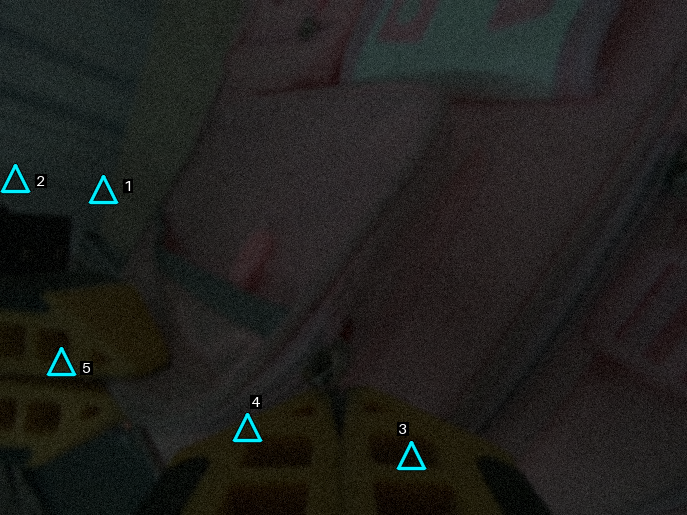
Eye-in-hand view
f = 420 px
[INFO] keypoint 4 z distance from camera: 7 cm
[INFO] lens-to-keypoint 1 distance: 67 cm
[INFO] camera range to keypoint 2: 59 cm
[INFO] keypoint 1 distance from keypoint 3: 73 cm
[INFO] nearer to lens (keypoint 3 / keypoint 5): keypoint 3
